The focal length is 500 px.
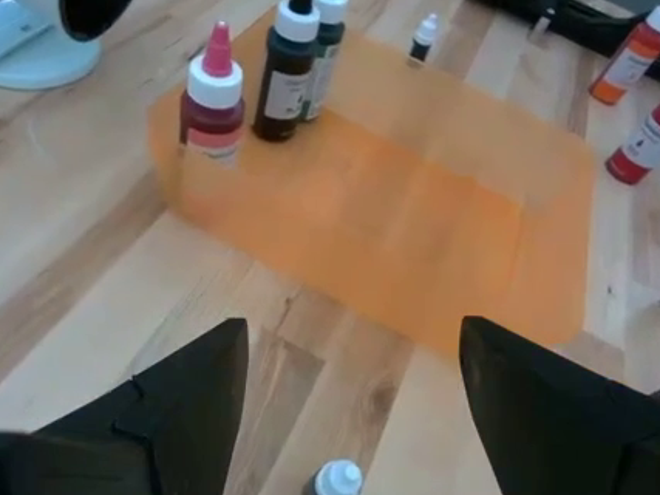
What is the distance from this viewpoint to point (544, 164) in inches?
15.16

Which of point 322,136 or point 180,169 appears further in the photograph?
point 322,136

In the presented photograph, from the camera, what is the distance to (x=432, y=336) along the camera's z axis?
0.293m

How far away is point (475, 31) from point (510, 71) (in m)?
0.075

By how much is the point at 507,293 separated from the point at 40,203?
0.305 metres

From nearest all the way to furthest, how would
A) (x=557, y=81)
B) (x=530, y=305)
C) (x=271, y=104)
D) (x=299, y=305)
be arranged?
(x=299, y=305) < (x=530, y=305) < (x=271, y=104) < (x=557, y=81)

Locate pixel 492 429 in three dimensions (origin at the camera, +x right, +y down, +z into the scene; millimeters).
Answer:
(29, 33, 90)

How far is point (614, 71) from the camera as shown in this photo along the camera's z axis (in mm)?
535

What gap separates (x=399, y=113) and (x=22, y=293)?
11.46 inches

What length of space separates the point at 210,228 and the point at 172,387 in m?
0.239

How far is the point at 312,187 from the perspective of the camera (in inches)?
14.12

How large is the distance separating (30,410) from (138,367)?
0.051m

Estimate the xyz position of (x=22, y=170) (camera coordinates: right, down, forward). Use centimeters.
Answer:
(-19.1, -4.7, 30.2)

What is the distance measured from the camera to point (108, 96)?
0.362m

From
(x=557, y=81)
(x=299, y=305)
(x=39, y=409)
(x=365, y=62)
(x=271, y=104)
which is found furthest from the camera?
(x=557, y=81)

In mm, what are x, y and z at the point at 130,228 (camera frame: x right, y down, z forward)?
(-121, -12, 298)

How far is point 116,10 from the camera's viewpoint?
1.118 feet

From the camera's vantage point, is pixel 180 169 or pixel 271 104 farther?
pixel 271 104

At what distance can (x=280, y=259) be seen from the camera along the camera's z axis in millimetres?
297

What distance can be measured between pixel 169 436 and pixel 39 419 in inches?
7.95

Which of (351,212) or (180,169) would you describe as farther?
(351,212)

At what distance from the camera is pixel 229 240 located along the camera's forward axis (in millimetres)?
305

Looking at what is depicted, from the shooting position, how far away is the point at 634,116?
21.98 inches
